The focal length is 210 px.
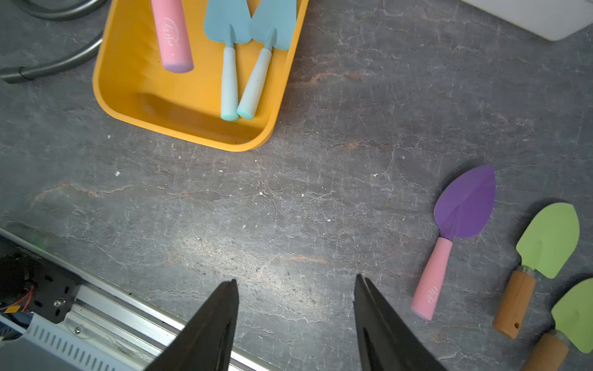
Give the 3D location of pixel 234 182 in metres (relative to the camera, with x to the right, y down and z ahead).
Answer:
(-0.090, 0.003, 0.326)

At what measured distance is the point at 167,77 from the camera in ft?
1.103

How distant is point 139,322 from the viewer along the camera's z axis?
0.326m

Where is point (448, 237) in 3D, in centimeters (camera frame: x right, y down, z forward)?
(22.3, 7.6, 29.5)

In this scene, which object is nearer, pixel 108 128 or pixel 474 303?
pixel 474 303

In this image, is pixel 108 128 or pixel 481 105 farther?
pixel 108 128

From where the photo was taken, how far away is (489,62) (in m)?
0.311

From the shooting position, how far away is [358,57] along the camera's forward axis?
0.323m

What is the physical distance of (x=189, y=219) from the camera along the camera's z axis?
328mm

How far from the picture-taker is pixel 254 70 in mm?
306

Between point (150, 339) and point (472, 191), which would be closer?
point (472, 191)

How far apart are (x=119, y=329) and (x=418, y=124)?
0.552 metres

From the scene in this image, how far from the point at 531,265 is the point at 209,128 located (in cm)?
50.0

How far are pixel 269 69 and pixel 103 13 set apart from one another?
30.7cm

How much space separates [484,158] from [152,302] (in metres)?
0.545

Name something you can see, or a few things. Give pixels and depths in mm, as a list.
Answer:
- tabletop (289, 192): 320 mm

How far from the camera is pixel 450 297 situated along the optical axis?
300mm

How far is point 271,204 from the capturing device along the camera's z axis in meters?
0.321
